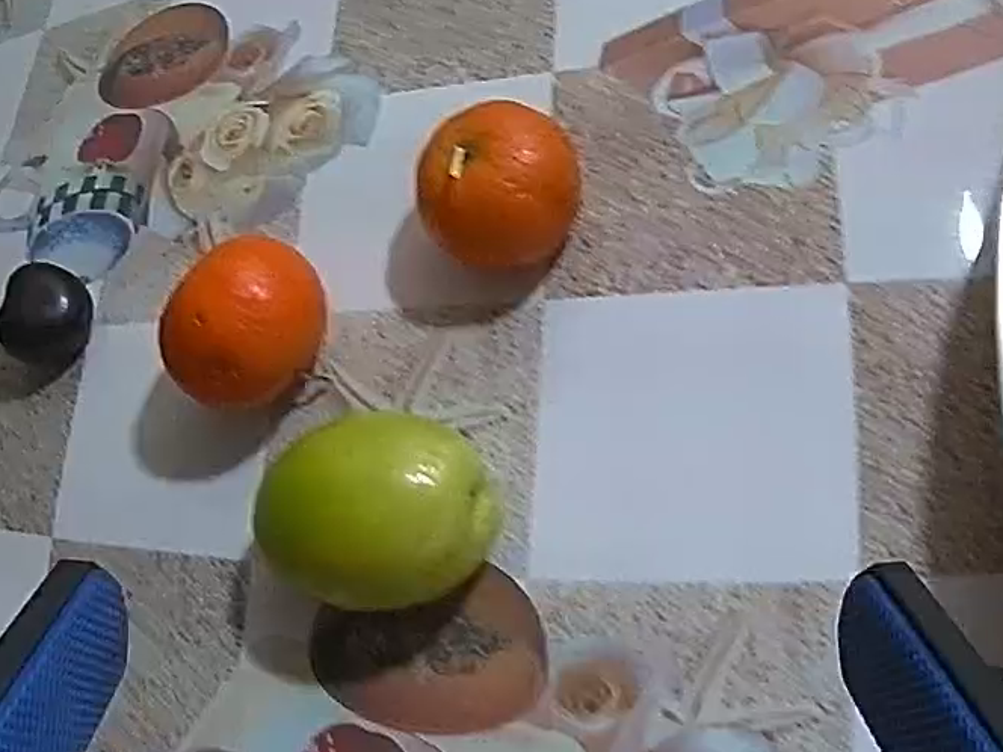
Estimate how far from the lens the small orange near (249, 308) is. Tell me briefly.
Answer: I'd say 191 millimetres.
Work out how far the green fruit near (375, 514) is from the camera's viewpoint. Tell me briefly.
Answer: That's 164 millimetres.
What's the minimum gripper opening that fits around the green fruit near (375, 514)? Tell me briefly.
Answer: I'd estimate 47 millimetres.
Compared to 20 millimetres, is the small orange near (249, 308) wider?
Answer: Yes.
What distance is there between the small orange near (249, 308) and the green fruit near (375, 514)? Tell me briefly.
Answer: Close to 55 millimetres.
